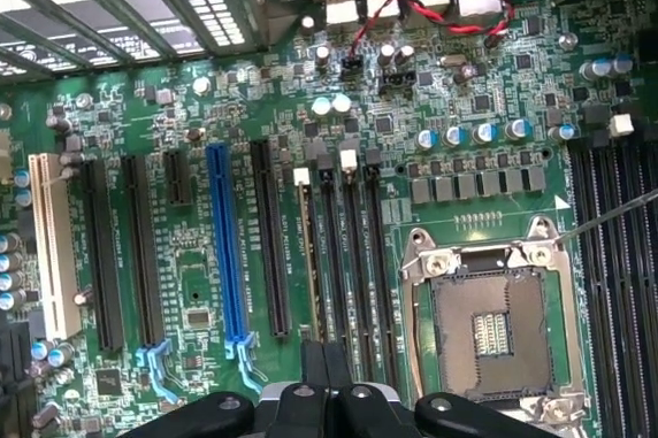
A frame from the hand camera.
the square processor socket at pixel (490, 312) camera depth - 0.206 m
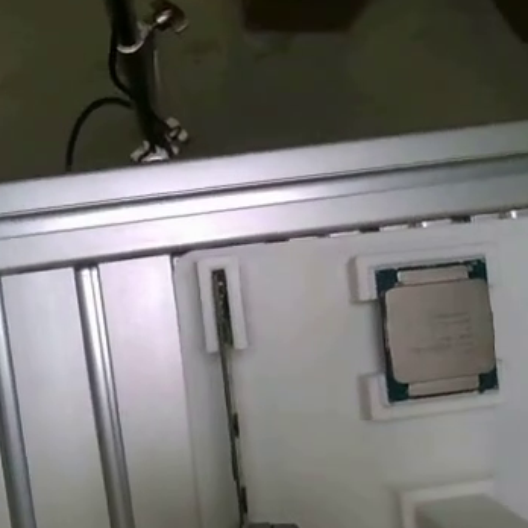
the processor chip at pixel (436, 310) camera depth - 0.233 m
